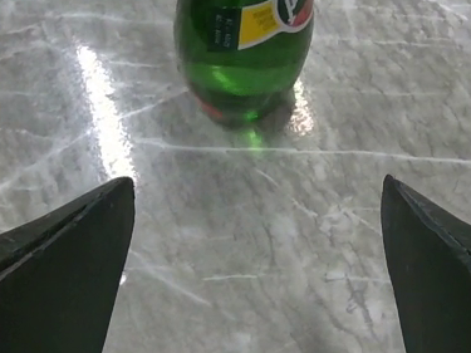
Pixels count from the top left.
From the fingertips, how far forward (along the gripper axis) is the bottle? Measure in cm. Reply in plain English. 8.0 cm along the approach axis.
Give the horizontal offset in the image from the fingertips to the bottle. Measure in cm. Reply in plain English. 0.7 cm left.
